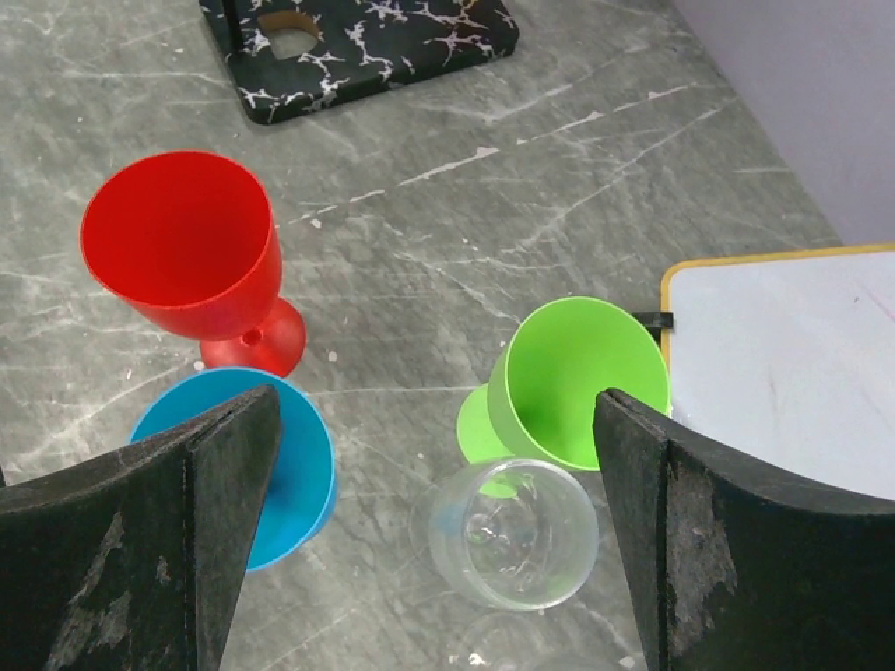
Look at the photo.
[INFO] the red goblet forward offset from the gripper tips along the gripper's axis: 15 cm
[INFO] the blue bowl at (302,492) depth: 27 cm
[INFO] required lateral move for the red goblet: left
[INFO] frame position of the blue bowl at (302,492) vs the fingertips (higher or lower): lower
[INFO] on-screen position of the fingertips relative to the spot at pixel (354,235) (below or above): below
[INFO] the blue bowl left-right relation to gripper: left
